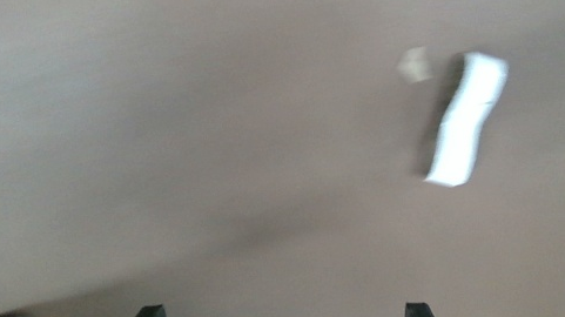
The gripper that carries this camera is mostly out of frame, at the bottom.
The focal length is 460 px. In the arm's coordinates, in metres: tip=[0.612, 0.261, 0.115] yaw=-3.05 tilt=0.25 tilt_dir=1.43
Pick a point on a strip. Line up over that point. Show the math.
Strip: at (468, 119)
Spot straight below the gripper: (307, 180)
Error right in the picture ≈ 0.090 m
Error up in the picture ≈ 0.040 m
Picture right, in the arm's axes = (cos(yaw), sin(yaw)) = (cos(-3.05), sin(-3.05)) = (-0.996, -0.091)
Picture up, in the arm's axes = (-sin(yaw), cos(yaw)) = (0.091, -0.996)
Move = error right · picture right + error up · picture up = 0.090 · (-0.996, -0.091) + 0.040 · (0.091, -0.996) = (-0.086, -0.048) m
New position = tip + move = (0.612, 0.261) + (-0.086, -0.048) = (0.526, 0.213) m
Length of the move = √((-0.086)² + (-0.048)²) = 0.098 m
Lined up before the move (within 0.02 m)? 0.098 ≥ 0.02, so no
